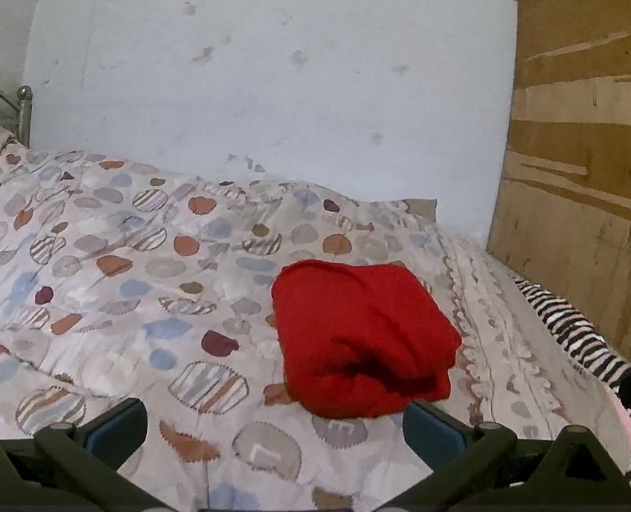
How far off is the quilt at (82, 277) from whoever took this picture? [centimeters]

The quilt at (82, 277) sits about 55.5 centimeters away.

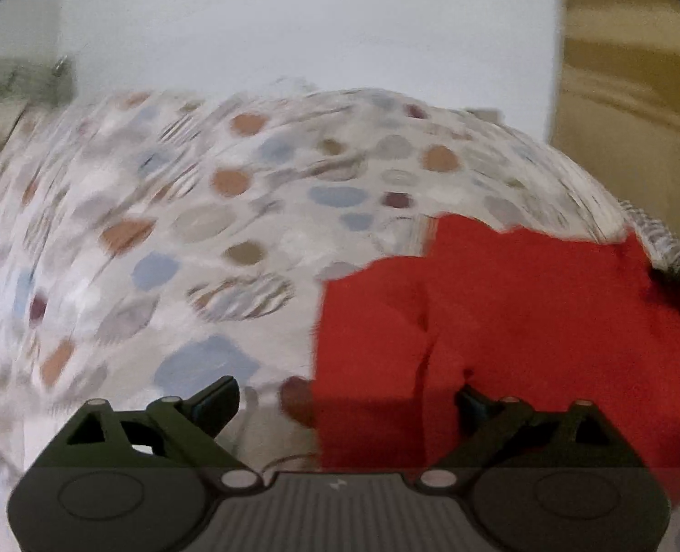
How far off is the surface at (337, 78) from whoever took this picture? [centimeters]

The surface at (337, 78) sits about 120.7 centimeters away.

